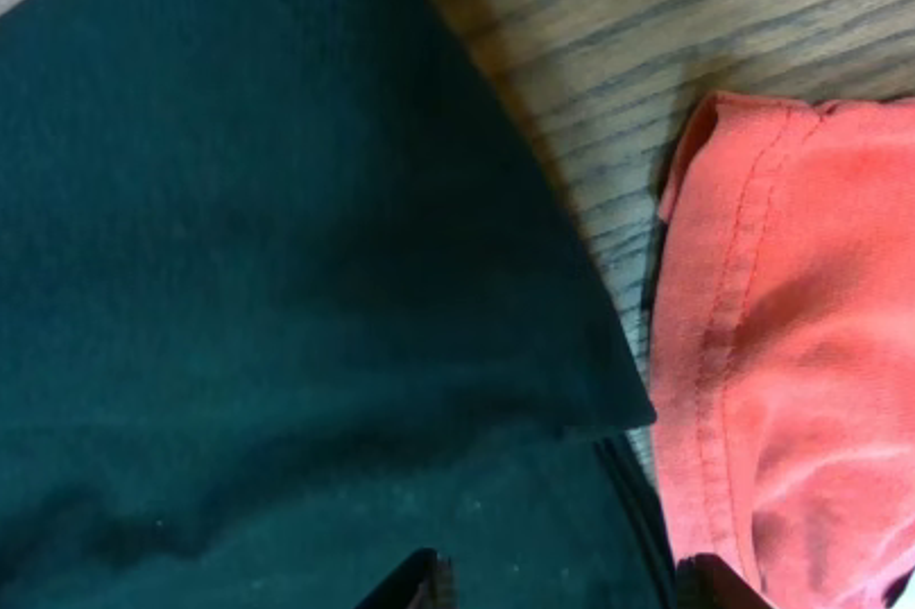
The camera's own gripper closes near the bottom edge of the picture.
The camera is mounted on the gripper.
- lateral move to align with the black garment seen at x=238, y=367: left: 7.1 cm
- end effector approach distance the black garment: 6.9 cm
